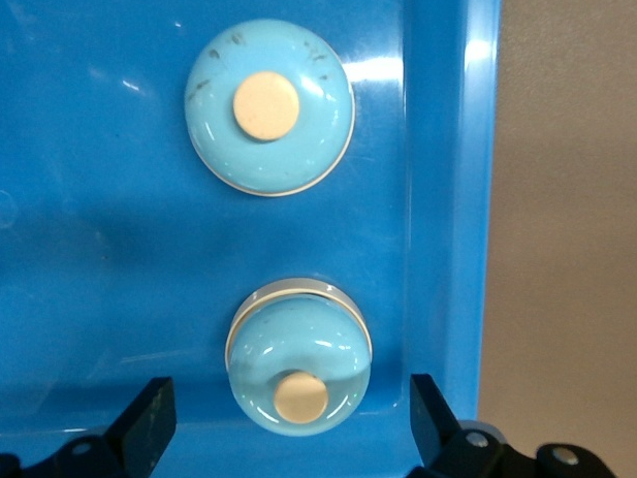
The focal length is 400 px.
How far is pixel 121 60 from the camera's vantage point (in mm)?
155

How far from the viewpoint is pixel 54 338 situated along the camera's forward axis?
180 mm

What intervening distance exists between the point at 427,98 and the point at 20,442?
237 millimetres

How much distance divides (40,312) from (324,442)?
0.463ft

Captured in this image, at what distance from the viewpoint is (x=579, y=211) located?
0.180m

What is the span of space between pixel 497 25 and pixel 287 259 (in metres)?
0.118

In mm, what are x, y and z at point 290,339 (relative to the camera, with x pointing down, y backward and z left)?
(38, -150, 10)

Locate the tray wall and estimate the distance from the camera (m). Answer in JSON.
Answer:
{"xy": [450, 194], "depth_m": 0.147}

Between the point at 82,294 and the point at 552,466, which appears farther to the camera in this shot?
the point at 82,294

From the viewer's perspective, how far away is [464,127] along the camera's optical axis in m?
0.139

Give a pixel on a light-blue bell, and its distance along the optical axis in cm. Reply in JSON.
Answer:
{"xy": [297, 360], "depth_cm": 14.9}

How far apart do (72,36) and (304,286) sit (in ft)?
0.439

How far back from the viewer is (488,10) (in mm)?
131

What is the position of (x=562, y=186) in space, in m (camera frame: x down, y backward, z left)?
(-0.024, -0.177, -0.109)

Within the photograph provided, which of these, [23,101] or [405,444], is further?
[405,444]

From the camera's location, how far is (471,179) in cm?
14.3

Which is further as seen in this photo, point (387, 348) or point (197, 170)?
point (387, 348)

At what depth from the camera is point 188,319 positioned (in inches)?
7.14

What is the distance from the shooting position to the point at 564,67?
0.544 ft
